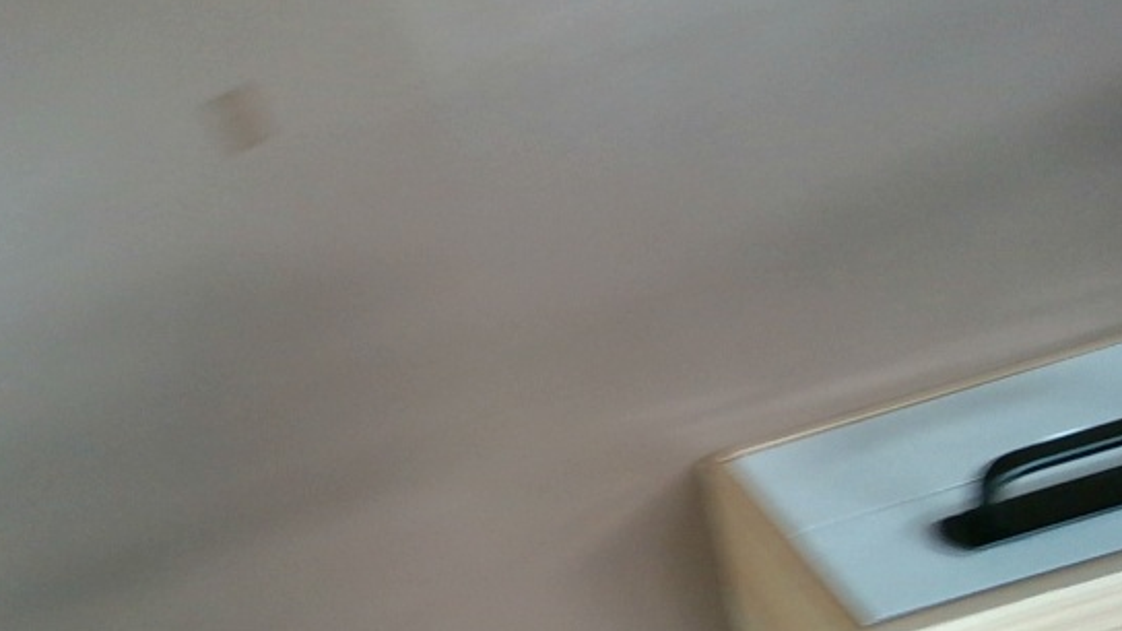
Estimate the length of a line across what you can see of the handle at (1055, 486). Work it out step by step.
Real size: about 3.7 cm
Edge pixels: (1042, 441), (1065, 520)
Size in the image = sqrt((1065 - 1042)^2 + (520 - 441)^2) = 82 px
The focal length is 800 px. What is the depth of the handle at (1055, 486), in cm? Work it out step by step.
Distance from the camera = focal length * real size / size in the image = 800 * 3.7 / 82 = 36.1 cm
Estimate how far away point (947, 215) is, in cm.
48.0
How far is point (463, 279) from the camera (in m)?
0.467
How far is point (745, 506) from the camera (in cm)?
46.5
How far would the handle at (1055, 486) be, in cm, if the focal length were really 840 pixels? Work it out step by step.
Distance from the camera = focal length * real size / size in the image = 840 * 3.7 / 82 = 37.9 cm
